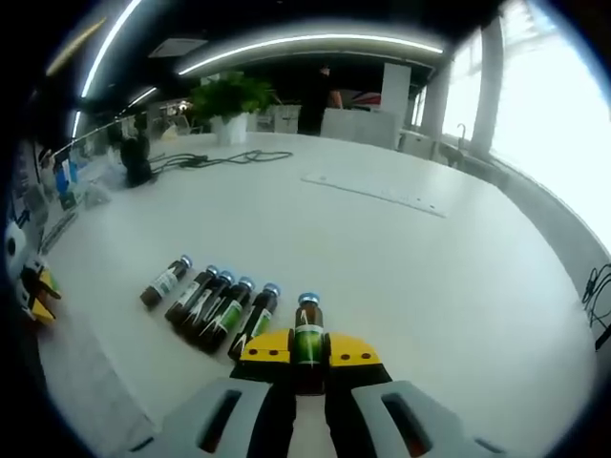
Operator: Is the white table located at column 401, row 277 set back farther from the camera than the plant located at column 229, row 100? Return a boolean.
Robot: false
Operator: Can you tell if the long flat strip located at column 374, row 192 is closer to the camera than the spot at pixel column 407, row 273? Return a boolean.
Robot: false
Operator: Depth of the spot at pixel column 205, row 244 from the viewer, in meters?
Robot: 0.217 meters
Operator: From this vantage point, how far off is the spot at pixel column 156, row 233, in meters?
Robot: 0.225 meters
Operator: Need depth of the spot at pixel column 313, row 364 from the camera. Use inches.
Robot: 3.4 inches
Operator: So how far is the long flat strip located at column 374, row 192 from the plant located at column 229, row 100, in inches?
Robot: 24.8 inches
